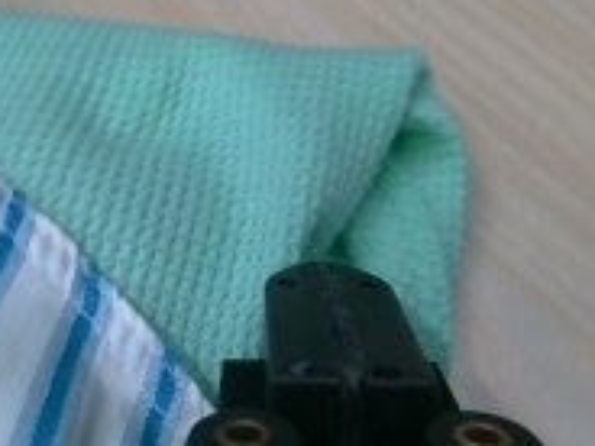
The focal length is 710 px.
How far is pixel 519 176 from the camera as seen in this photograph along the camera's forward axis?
0.452ft

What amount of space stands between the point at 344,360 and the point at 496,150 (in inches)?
3.11

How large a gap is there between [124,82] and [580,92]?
0.301 ft

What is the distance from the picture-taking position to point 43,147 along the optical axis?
10.1cm

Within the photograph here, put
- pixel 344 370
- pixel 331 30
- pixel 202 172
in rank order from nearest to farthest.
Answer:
pixel 344 370 → pixel 202 172 → pixel 331 30

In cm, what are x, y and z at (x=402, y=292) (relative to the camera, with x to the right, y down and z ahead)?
(1.5, 1.0, 10.6)

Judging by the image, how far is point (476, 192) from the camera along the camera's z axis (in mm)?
136

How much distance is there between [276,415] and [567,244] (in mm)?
80

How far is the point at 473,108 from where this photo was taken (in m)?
0.146

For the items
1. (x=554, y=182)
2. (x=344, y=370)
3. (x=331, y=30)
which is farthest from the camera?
(x=331, y=30)

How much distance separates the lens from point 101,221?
0.094 meters

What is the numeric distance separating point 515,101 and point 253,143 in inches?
2.57

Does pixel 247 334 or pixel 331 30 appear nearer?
pixel 247 334

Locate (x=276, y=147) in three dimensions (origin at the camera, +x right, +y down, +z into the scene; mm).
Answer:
(-3, -11, 105)

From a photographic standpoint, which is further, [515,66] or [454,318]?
[515,66]

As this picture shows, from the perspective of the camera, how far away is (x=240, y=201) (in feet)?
0.333

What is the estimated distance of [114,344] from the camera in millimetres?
89

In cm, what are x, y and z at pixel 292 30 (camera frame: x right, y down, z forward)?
(-0.1, -4.2, 15.8)

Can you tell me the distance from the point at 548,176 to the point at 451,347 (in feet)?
0.134

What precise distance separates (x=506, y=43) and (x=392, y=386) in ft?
0.346

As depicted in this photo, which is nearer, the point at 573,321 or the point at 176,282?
the point at 176,282

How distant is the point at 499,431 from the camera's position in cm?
6.9

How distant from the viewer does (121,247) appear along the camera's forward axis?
93 millimetres
